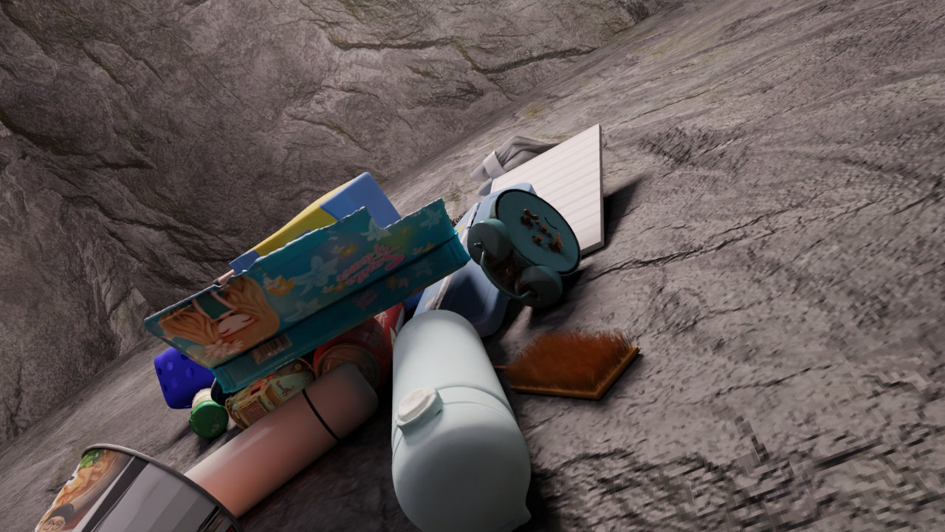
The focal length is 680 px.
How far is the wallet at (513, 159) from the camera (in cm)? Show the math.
Edge pixels: (480, 196), (554, 143)
Actual size: about 11.4 cm
Size in pixels = sqrt((554 - 480)^2 + (196 - 143)^2) = 91 px
Depth = focal length * actual size / size in pixels = 680 * 11.4 / 91 = 85.2 cm
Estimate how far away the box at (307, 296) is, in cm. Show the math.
Edge pixels: (188, 356), (449, 217)
Actual size: about 23.7 cm
Size in pixels = sqrt((449 - 188)^2 + (356 - 217)^2) = 296 px
Depth = focal length * actual size / size in pixels = 680 * 23.7 / 296 = 54.4 cm
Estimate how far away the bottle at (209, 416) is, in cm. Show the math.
Edge pixels: (208, 387), (208, 439)
Actual size: about 6.2 cm
Size in pixels = 439 - 387 = 52 px
Depth = focal length * actual size / size in pixels = 680 * 6.2 / 52 = 81.1 cm
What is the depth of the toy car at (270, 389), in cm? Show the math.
Edge pixels: (230, 417), (312, 367)
Actual size: about 9.6 cm
Size in pixels = sqrt((312 - 230)^2 + (417 - 367)^2) = 96 px
Depth = focal length * actual size / size in pixels = 680 * 9.6 / 96 = 68.0 cm
